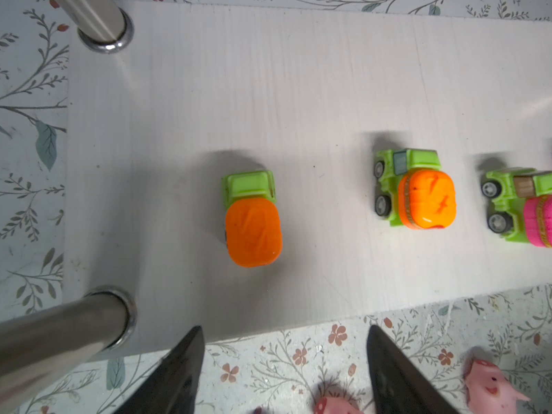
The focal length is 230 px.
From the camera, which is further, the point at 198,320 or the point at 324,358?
the point at 324,358

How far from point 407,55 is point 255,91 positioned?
118 millimetres

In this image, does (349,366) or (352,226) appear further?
(349,366)

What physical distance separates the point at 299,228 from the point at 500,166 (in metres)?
0.157

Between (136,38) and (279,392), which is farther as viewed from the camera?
(279,392)

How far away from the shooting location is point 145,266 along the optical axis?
0.427ft

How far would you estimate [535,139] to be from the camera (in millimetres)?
171

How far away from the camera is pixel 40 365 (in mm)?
78

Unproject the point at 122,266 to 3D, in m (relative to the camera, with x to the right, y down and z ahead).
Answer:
(-0.083, 0.030, 0.129)

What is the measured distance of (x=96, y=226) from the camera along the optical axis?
13.1 cm

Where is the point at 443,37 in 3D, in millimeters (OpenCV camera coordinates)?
(130, -123, 175)

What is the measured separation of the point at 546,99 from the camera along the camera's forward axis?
178 millimetres

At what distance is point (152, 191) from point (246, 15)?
0.126m

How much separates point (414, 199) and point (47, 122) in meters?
0.278

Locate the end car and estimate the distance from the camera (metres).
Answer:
[253,220], 0.113 metres

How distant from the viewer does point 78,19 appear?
135 millimetres

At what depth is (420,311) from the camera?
8.27 inches

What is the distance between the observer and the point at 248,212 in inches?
4.48
